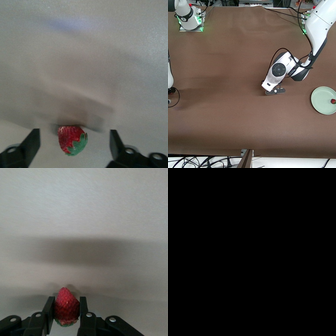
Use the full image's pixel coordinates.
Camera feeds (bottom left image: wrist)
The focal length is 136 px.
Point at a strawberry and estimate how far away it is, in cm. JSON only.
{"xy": [67, 309], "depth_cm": 13.8}
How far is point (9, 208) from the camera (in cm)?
14.5
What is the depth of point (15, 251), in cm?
15.5
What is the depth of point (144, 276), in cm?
15.9
